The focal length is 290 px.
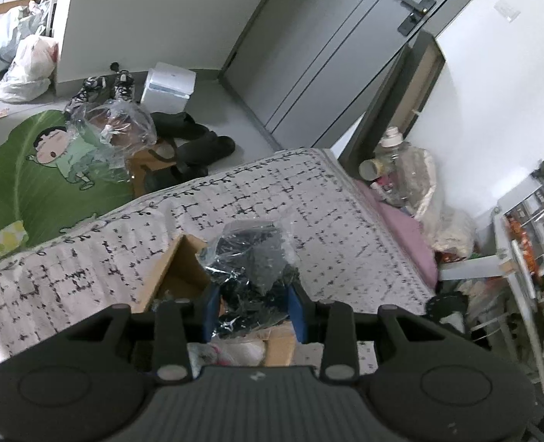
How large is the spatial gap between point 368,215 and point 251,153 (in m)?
0.802

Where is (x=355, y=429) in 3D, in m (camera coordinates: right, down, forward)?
(0.016, 0.039, 0.042)

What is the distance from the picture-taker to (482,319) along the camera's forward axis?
2.775 ft

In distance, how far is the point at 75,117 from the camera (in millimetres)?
769

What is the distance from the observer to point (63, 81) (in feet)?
2.720

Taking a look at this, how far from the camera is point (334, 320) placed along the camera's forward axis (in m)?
0.089

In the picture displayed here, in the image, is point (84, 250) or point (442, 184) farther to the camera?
point (442, 184)

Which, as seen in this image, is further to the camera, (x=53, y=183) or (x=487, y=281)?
(x=487, y=281)

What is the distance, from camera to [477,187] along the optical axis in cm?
85.4

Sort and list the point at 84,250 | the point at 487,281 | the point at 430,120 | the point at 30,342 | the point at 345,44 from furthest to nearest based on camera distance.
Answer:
the point at 345,44 → the point at 430,120 → the point at 487,281 → the point at 84,250 → the point at 30,342

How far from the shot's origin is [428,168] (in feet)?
2.258

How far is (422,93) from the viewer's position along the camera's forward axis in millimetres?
864

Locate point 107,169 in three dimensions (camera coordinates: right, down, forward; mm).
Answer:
(-549, -174, 835)

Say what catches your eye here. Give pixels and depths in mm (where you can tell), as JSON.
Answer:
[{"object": "cardboard box", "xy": [171, 275]}, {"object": "cartoon child", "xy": [51, 147], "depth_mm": 750}]

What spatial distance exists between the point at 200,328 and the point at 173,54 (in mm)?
1390

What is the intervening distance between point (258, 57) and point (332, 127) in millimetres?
543

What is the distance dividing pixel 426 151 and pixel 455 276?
37.1 cm

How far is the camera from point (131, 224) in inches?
13.33
